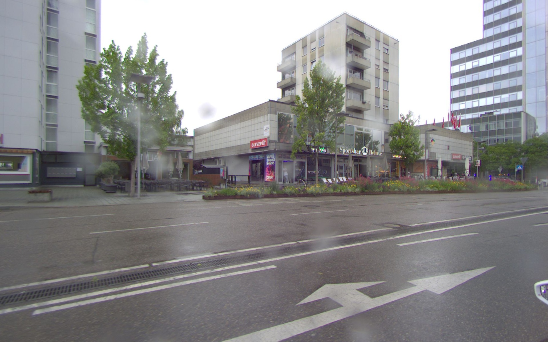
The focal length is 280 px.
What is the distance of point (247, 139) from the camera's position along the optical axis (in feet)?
97.6

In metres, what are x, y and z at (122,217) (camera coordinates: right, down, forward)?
(-4.66, 1.29, 8.53)

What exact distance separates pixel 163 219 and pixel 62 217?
10.0ft

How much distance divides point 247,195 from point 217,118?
74.1 ft

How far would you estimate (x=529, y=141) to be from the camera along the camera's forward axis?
59.8 m

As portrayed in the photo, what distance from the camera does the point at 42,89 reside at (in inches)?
1034

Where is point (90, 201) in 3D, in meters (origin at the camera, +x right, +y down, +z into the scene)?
(-7.81, 1.17, 11.78)

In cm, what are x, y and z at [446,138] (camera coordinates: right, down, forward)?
(2546, -503, 4193)

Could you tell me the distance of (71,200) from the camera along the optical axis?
12488 millimetres

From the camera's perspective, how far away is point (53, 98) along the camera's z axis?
2802cm

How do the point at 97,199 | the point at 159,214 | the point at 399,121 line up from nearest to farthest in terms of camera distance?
the point at 159,214, the point at 97,199, the point at 399,121

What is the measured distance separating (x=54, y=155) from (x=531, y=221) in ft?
109

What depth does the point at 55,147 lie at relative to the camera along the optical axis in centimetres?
2807

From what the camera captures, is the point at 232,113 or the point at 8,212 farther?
the point at 232,113

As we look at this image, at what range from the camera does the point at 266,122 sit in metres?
27.0

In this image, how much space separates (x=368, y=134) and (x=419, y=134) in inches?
269

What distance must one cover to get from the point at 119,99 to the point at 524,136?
3073 inches

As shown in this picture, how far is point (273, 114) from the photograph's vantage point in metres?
27.0

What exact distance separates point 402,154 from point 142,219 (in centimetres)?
3237

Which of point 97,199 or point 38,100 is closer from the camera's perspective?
point 97,199

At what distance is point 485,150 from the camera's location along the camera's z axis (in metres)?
66.4

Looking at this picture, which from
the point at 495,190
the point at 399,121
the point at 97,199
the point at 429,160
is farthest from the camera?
the point at 429,160

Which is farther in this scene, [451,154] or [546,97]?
[546,97]
